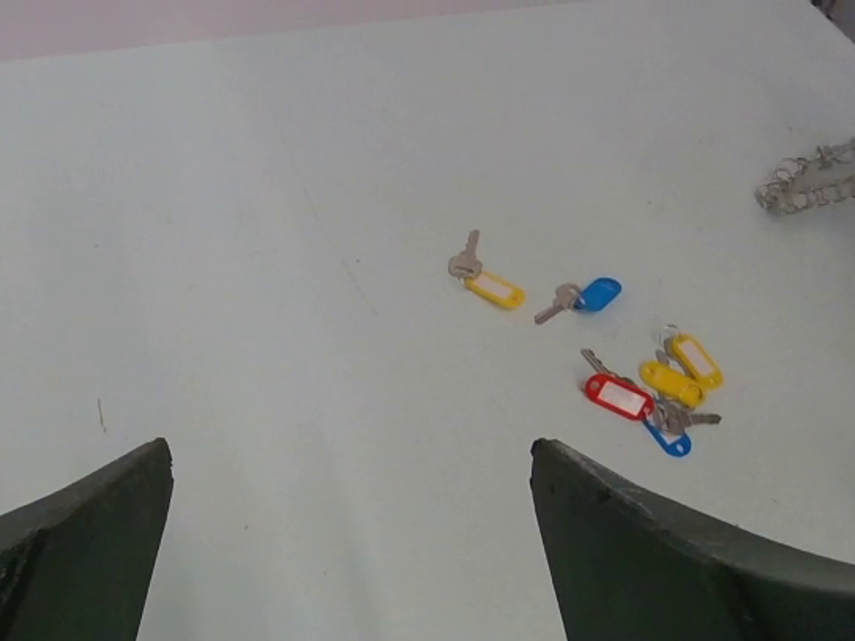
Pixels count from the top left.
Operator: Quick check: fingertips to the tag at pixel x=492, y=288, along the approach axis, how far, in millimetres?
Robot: ~275 mm.
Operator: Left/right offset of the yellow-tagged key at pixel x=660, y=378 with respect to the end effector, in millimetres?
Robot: Right: 226 mm.
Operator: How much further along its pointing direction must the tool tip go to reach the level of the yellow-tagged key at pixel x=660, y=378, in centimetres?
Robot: ~20.6 cm.
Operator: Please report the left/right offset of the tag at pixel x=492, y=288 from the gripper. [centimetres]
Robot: Right: 10.8 cm.
